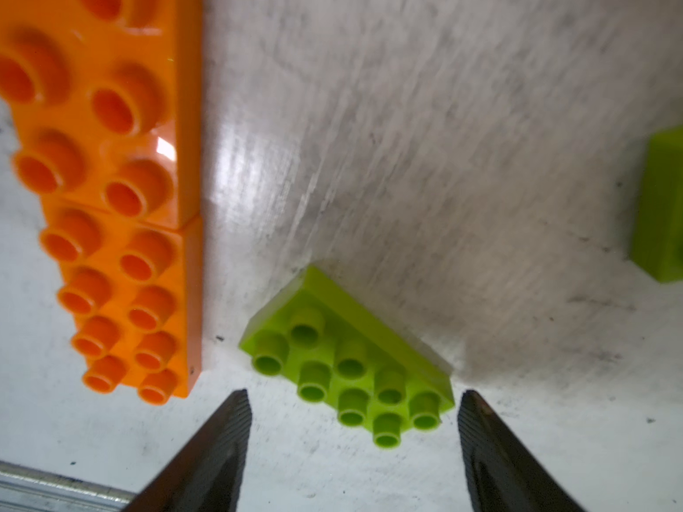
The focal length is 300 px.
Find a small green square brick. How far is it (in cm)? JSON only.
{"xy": [313, 339], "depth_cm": 8.1}
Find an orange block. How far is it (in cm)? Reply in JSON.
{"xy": [93, 53], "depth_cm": 5.1}
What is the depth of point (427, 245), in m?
0.081
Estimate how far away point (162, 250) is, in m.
0.070
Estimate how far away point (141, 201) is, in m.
0.064
